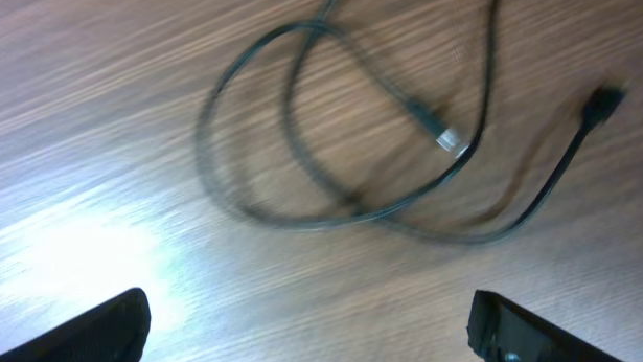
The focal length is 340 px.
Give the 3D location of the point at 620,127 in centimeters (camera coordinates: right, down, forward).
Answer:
(13.5, -2.4, 15.5)

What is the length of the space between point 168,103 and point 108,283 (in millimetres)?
99

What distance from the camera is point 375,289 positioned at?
166mm

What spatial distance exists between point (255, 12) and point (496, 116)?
124 mm

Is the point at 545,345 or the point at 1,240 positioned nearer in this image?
the point at 545,345

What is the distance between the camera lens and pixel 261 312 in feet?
0.56

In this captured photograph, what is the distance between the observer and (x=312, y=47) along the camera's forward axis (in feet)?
0.53

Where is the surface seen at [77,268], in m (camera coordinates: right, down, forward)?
(-0.129, 0.046, 0.175)

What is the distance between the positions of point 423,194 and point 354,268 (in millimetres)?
49

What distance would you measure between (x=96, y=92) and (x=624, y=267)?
0.882 feet

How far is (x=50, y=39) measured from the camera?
0.17m

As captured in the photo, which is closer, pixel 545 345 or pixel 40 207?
pixel 545 345

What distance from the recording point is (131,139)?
170 mm

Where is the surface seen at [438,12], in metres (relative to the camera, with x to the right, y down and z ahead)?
(0.054, -0.078, 0.157)

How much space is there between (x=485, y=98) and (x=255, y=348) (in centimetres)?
16.6

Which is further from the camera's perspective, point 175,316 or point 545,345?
point 175,316

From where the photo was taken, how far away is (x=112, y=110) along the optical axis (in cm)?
17.0

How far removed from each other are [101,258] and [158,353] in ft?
0.19

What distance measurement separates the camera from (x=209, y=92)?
0.17 m

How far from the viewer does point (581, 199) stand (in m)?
0.16

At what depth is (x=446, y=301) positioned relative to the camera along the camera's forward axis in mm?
164
